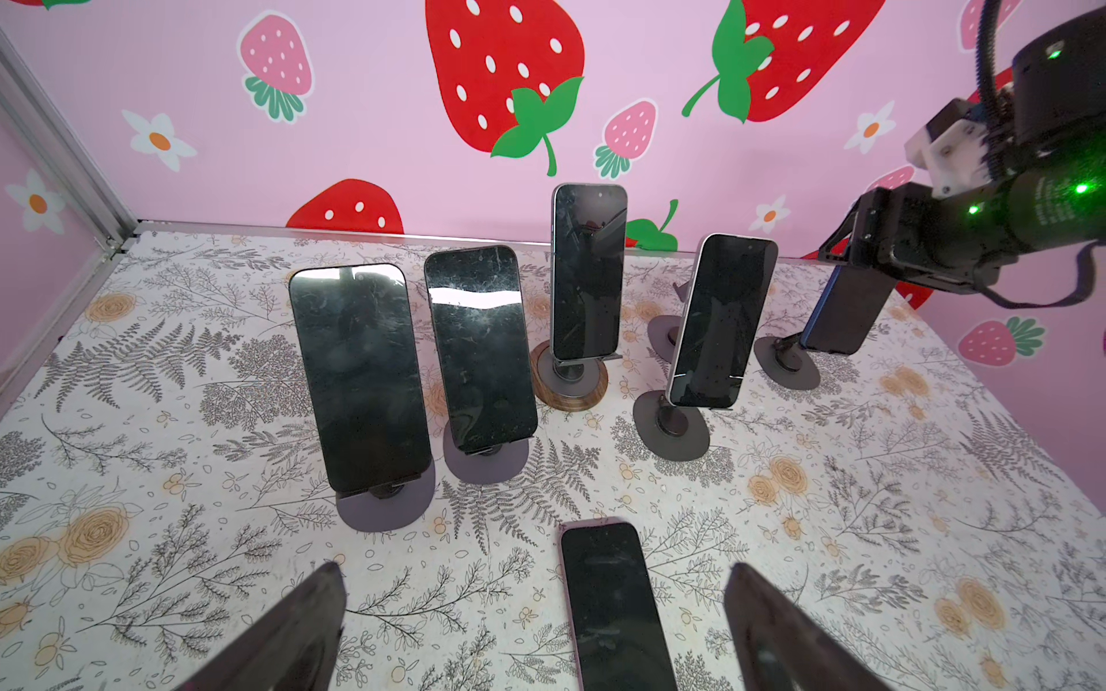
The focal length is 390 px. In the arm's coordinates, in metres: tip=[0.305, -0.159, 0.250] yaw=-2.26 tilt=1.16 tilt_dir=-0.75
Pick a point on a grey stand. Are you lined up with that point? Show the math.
Grey stand: at (674, 430)
Spot straight below the gripper: (485, 668)
Offset right in the picture ≈ 0.186 m
Offset up in the picture ≈ 0.189 m
Picture right, in the arm's axes = (cos(yaw), sin(yaw)) = (cos(-2.26), sin(-2.26)) = (-0.636, -0.772)
Picture up, in the arm's axes = (-sin(yaw), cos(yaw)) = (0.772, -0.636)
Move = offset right × picture right + offset up × picture up = 0.186 × (-0.636, -0.772) + 0.189 × (0.772, -0.636) = (0.028, -0.264) m
New position = tip + move = (0.305, -0.159) + (0.028, -0.264) = (0.333, -0.423) m
Distance to move = √(0.028² + (-0.264)²) = 0.265 m
Lined up (within 0.02 m)? 0.265 ≥ 0.02, so no
